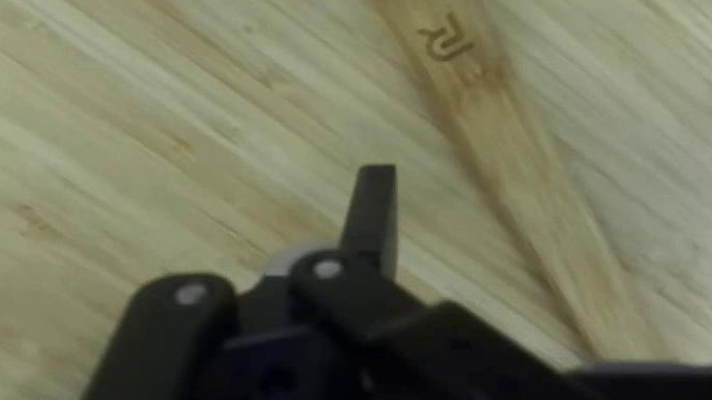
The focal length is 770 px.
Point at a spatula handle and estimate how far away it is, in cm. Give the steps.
Position in the image: (520, 149)
Edges: (471, 165), (543, 127)
Size in pixels = sqrt((543 - 471)^2 + (165 - 127)^2) = 81 px
Real size ≈ 2.3 cm
Distance from the camera = focal length * real size / size in pixels = 770 * 2.3 / 81 = 21.9 cm
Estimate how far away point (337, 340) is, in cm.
10.4
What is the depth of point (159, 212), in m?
0.228
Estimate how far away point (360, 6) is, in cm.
20.9
